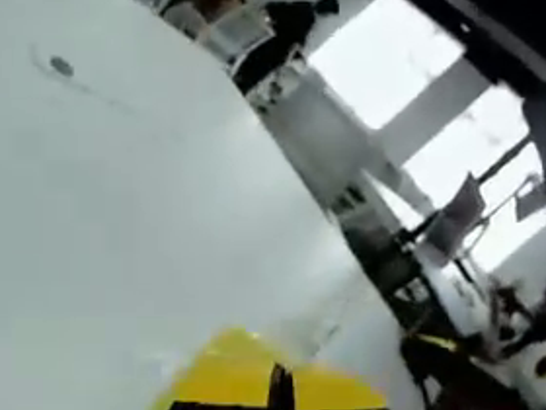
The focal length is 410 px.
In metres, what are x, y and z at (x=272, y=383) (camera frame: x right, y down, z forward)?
(0.000, 0.045, 0.098)

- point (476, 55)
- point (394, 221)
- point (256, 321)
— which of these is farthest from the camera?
point (476, 55)

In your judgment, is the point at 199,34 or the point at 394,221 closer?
the point at 394,221

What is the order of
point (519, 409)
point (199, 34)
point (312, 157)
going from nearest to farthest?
1. point (519, 409)
2. point (312, 157)
3. point (199, 34)

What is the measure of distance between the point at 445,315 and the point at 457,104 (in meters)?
4.223

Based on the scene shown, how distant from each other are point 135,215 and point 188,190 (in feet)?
0.450

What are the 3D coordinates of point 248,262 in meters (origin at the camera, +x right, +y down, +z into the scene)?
(-0.032, 0.076, 0.539)

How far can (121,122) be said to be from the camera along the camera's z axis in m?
0.513

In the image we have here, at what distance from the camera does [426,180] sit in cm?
447.3

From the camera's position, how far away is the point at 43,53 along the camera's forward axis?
1.473 ft

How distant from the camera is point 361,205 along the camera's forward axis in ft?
7.594

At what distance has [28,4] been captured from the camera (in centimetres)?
48.5

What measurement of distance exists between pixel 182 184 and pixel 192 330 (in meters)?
0.233

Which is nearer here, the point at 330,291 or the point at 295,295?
the point at 295,295

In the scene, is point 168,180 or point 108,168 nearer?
point 108,168

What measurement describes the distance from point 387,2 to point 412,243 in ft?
16.398

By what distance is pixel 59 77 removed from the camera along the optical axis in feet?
1.480

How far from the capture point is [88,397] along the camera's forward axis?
0.759 ft

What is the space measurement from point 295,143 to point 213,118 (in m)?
0.870

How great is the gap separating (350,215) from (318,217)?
1.430 m

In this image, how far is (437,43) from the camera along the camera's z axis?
459.7cm

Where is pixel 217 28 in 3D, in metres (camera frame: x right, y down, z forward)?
(-0.416, -1.289, 2.823)

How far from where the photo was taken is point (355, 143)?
1723 millimetres
